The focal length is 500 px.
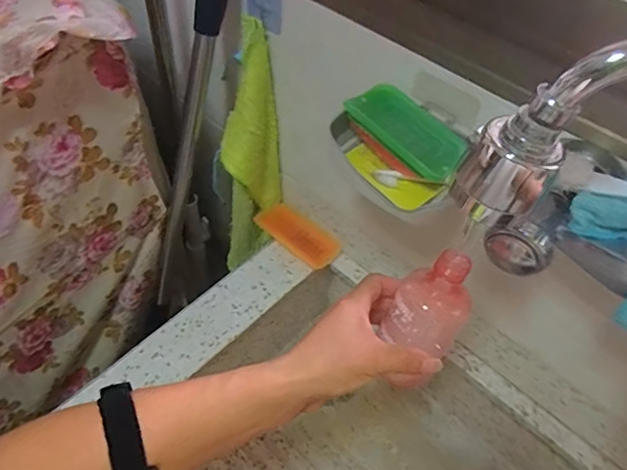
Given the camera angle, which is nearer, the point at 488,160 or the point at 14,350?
the point at 488,160

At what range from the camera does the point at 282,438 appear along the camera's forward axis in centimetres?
72.5

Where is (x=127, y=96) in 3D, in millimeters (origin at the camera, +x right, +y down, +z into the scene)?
(-210, -156, 549)

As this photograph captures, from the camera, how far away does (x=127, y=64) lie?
0.528m

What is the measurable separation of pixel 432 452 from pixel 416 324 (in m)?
0.456

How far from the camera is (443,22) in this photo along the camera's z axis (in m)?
0.835

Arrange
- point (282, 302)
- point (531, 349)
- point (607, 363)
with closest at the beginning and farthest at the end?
point (607, 363) → point (531, 349) → point (282, 302)

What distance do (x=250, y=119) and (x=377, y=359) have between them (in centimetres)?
37.3

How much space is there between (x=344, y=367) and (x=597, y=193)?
8.44 inches

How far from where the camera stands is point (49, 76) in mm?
462

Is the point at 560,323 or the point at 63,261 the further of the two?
the point at 63,261

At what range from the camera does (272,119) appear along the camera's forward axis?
2.128 ft

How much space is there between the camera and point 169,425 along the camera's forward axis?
0.319 metres

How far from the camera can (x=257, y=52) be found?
1.904 feet

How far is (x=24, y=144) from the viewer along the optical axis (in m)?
0.484

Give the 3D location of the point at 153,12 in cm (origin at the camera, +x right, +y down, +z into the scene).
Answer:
(-20.8, -28.9, 63.5)

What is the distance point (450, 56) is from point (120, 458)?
809 mm

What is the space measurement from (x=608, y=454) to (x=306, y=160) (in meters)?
0.488

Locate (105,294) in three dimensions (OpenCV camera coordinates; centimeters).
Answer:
(-30.3, 8.6, 70.9)

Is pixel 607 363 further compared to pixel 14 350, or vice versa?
pixel 14 350

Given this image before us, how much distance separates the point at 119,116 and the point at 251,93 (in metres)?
0.160

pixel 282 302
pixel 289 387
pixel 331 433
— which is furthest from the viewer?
pixel 331 433

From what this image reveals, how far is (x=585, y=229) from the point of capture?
0.368m
